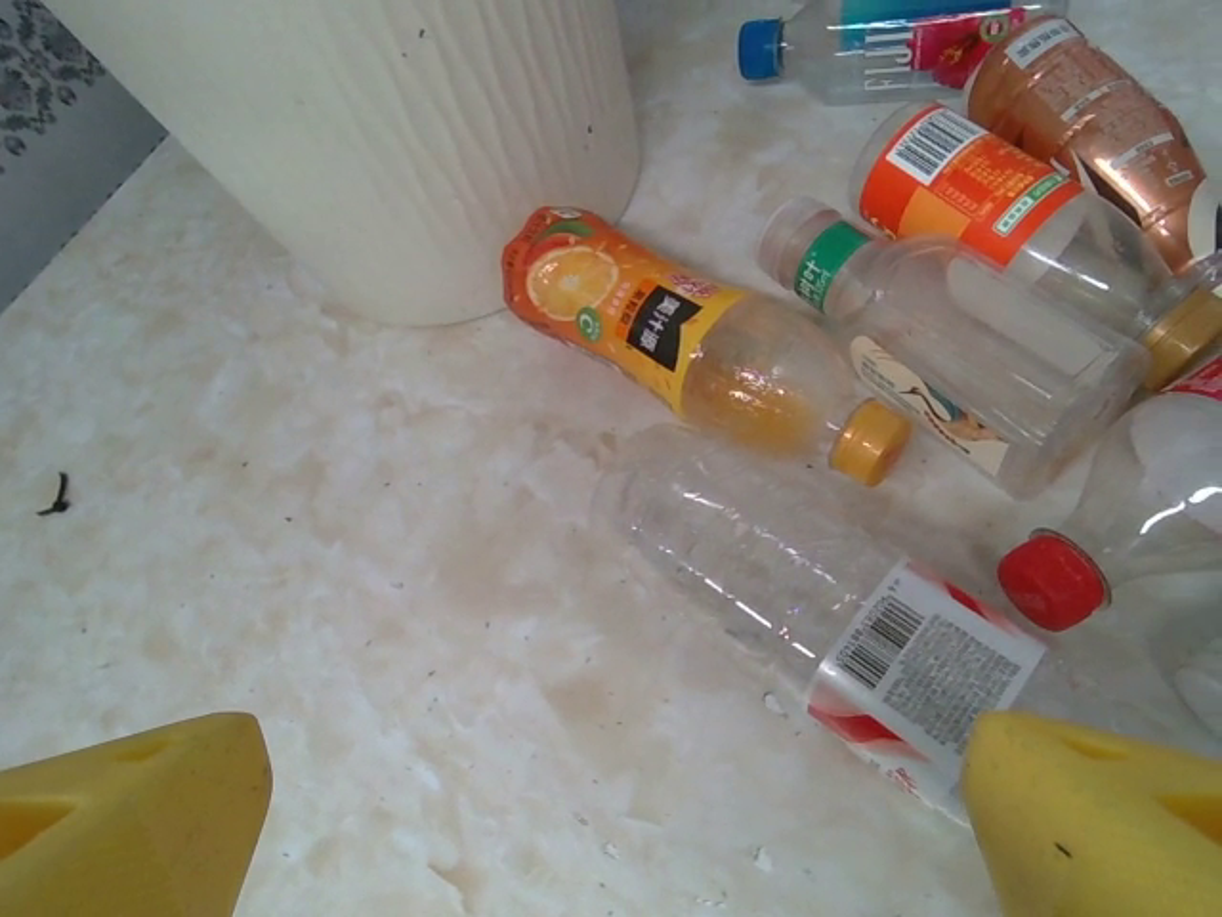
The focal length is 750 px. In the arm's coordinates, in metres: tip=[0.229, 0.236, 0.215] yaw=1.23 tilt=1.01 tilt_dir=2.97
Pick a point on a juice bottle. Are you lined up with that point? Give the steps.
Juice bottle: pixel (669, 333)
Going straight down, the gripper lands at: (768, 853)
Error right in the picture ≈ -0.013 m
Error up in the picture ≈ 0.189 m
Picture right, in the arm's axes = (cos(yaw), sin(yaw)) = (cos(1.23), sin(1.23)) = (0.334, 0.942)
Picture up, in the arm's axes = (-sin(yaw), cos(yaw)) = (-0.942, 0.334)
Move = error right × picture right + error up × picture up = -0.013 × (0.334, 0.942) + 0.189 × (-0.942, 0.334) = (-0.182, 0.051) m
New position = tip + move = (0.229, 0.236) + (-0.182, 0.051) = (0.047, 0.287) m
Length of the move = √((-0.182)² + 0.051²) = 0.189 m
Lined up (within 0.02 m)? 0.189 ≥ 0.02, so no
